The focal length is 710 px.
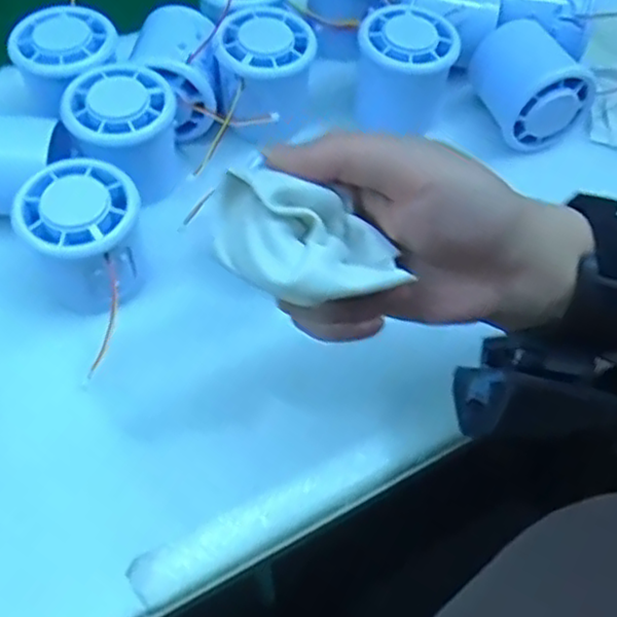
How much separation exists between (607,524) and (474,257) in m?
0.097

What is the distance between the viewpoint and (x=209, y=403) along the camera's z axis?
13.23 inches

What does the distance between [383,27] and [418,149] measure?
7.92 inches

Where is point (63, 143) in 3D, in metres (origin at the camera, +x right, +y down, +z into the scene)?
(-0.123, -0.083, 0.353)

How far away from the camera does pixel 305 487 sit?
32.2 cm

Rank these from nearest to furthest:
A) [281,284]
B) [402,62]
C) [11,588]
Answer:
[281,284] < [11,588] < [402,62]

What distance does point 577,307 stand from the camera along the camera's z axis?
0.887ft

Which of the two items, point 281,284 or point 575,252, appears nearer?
point 281,284

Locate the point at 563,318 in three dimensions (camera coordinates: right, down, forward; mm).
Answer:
(97, 4, 274)

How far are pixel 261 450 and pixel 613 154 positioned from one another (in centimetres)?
28.9

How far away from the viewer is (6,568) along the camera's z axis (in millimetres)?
297

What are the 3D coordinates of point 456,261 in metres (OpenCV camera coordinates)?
(0.051, -0.016, 0.246)

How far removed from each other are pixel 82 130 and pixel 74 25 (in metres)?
0.078

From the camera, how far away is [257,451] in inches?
12.89

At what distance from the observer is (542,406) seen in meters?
0.282

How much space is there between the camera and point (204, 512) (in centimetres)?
31.3

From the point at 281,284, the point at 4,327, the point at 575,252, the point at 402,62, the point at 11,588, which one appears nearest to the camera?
the point at 281,284

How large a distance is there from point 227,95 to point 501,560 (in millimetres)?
278

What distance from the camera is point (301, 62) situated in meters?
0.387

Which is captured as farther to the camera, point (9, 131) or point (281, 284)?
point (9, 131)

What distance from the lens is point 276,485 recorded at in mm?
321

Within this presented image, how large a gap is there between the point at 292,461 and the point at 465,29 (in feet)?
0.925

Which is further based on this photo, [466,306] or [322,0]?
[322,0]
